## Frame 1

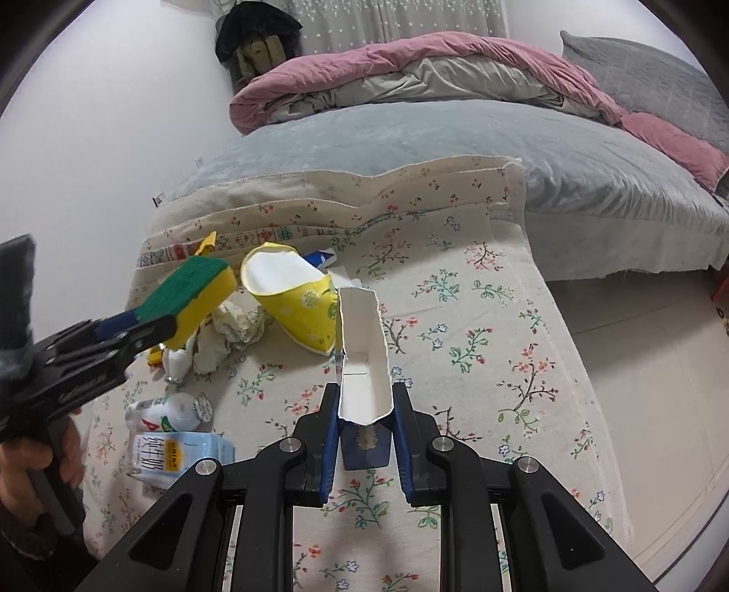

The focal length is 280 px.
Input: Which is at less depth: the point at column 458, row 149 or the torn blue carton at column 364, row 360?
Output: the torn blue carton at column 364, row 360
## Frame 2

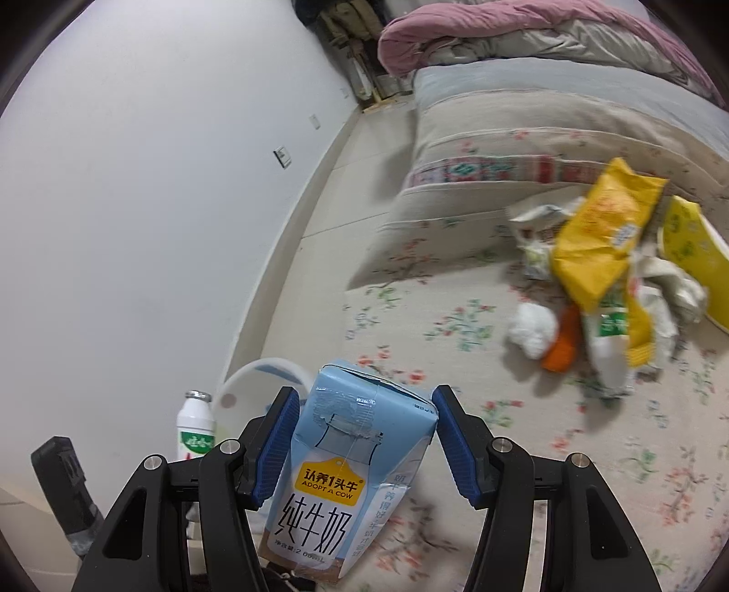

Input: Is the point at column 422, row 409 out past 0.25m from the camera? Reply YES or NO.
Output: NO
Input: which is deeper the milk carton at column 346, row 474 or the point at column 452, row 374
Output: the point at column 452, row 374
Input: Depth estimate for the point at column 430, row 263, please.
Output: approximately 0.253m
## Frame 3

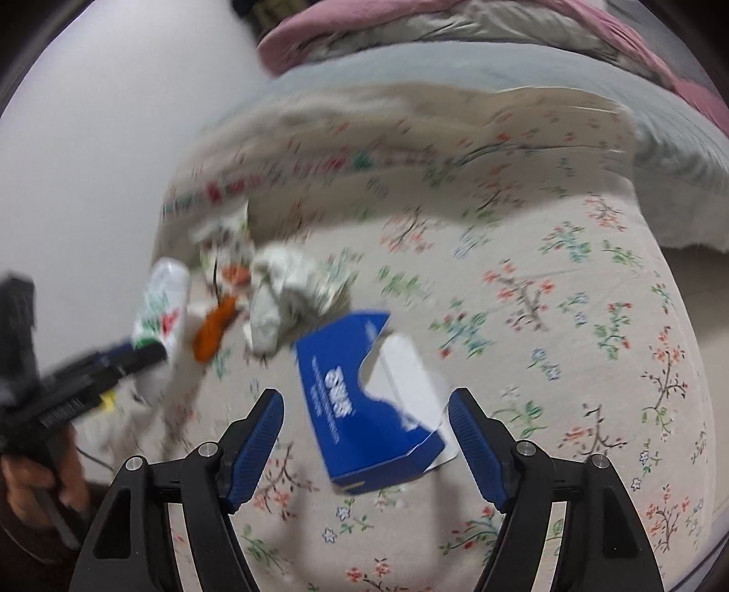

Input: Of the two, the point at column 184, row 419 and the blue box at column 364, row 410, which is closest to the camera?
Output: the blue box at column 364, row 410
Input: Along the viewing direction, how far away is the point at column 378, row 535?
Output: approximately 0.129m
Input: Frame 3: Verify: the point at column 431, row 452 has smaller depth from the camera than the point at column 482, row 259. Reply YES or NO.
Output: YES
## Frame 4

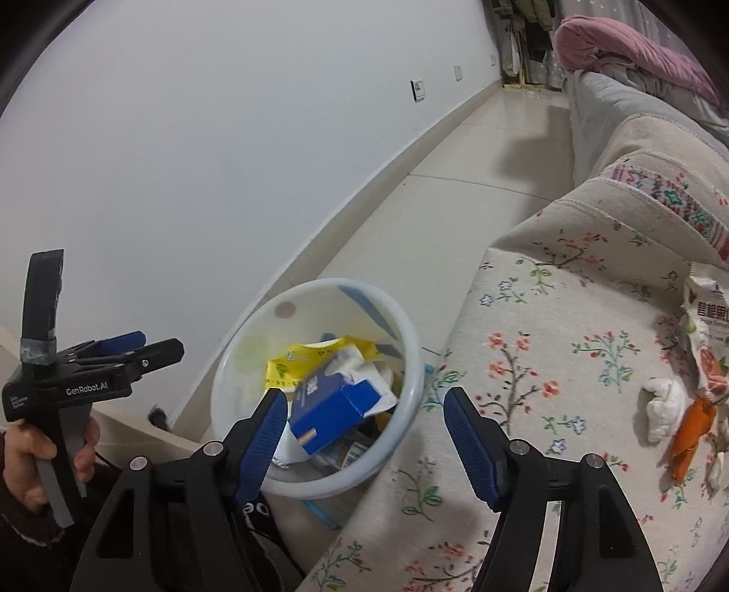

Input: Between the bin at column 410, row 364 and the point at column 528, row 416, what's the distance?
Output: approximately 0.081m
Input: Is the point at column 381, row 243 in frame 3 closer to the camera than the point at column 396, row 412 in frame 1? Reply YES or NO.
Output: NO
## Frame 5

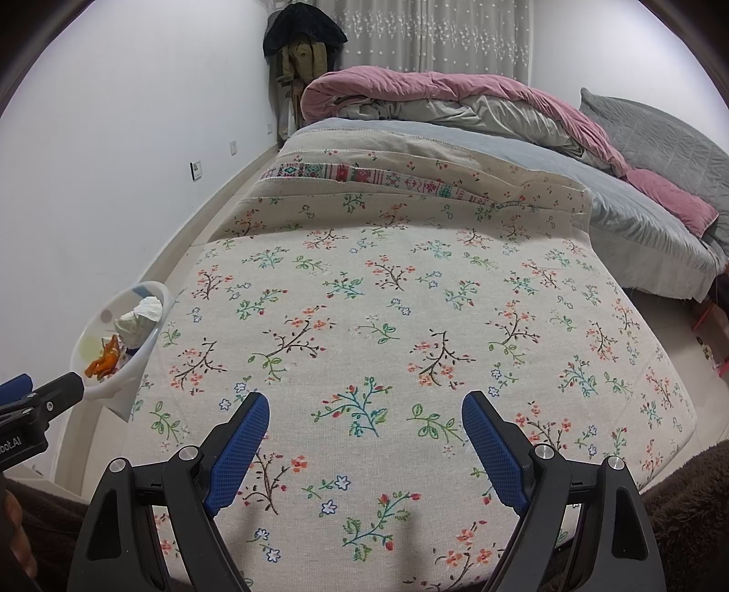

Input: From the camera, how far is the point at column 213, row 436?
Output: approximately 0.078m
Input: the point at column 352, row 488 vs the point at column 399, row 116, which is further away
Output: the point at column 399, row 116
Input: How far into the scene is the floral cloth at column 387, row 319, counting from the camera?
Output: approximately 0.245m
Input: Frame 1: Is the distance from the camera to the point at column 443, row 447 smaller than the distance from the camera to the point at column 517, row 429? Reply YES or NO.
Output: YES
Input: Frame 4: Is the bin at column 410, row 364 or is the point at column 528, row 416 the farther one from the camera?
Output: the bin at column 410, row 364
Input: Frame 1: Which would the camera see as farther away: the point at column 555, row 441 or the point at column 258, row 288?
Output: the point at column 258, row 288
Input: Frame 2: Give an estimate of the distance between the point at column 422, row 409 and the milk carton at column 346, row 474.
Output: approximately 0.039m
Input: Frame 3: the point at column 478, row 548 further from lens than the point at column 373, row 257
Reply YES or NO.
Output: NO
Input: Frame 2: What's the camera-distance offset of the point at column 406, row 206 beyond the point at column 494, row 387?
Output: approximately 0.063m
